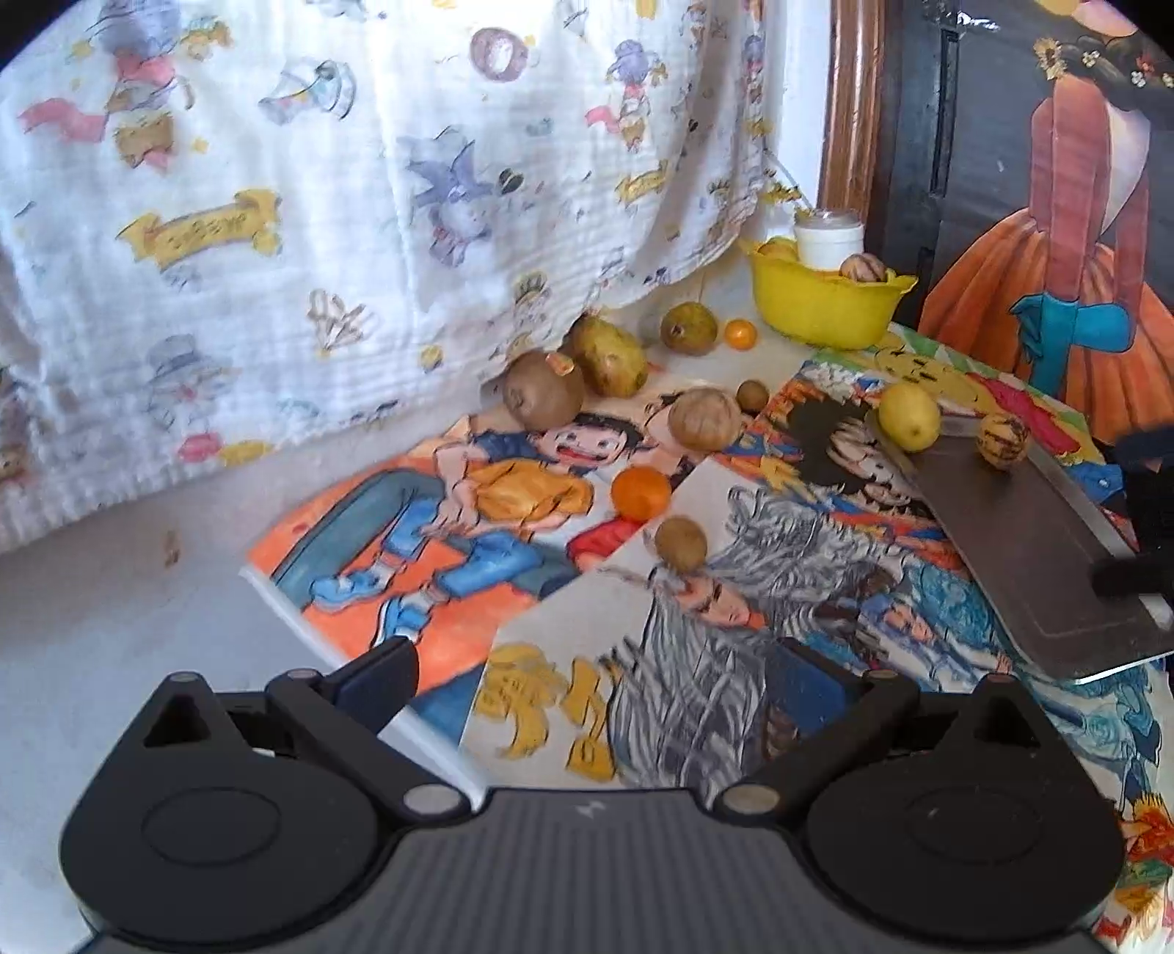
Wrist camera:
- width of the orange at (x=642, y=492) in scene (m): 0.034
- camera depth of the orange at (x=642, y=492) (m): 0.302
